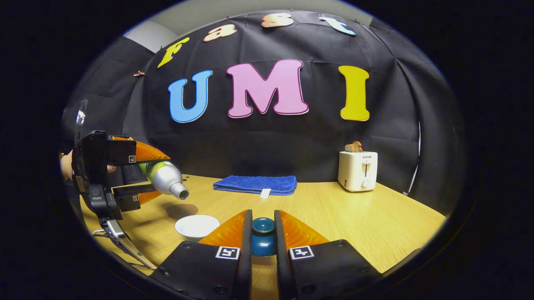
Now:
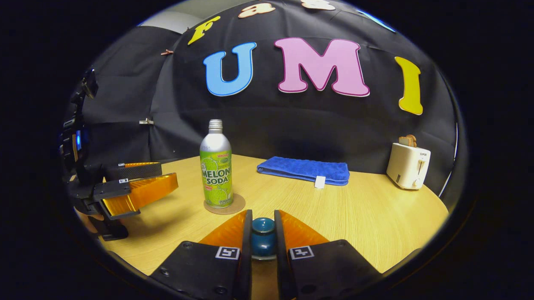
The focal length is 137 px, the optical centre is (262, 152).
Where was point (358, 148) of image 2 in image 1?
[304, 161]
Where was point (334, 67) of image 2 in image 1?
[275, 89]
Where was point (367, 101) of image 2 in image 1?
[307, 117]
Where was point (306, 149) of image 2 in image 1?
[257, 166]
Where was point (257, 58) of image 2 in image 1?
[212, 85]
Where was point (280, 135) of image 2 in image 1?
[232, 156]
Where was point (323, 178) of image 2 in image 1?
[268, 190]
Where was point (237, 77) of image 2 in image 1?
[194, 104]
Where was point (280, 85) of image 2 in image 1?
[229, 111]
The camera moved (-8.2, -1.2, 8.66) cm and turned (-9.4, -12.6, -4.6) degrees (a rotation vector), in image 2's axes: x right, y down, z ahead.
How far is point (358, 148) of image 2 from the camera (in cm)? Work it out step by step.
In image 1: (304, 161)
Lens distortion: too large to triangulate
Estimated depth: about 49.5 cm
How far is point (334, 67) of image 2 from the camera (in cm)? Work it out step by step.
In image 1: (275, 89)
Lens distortion: too large to triangulate
Estimated depth: about 39.8 cm
